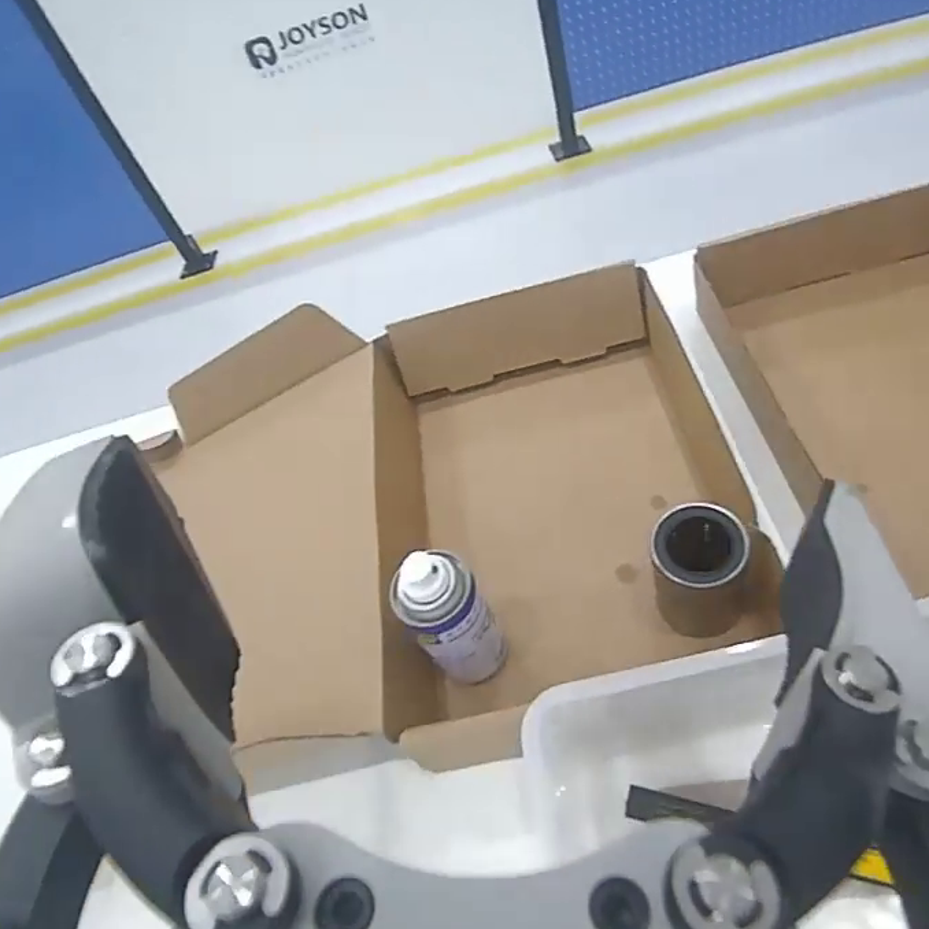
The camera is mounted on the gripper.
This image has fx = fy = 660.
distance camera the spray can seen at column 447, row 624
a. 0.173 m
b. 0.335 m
b
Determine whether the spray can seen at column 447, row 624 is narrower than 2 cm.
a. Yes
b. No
b
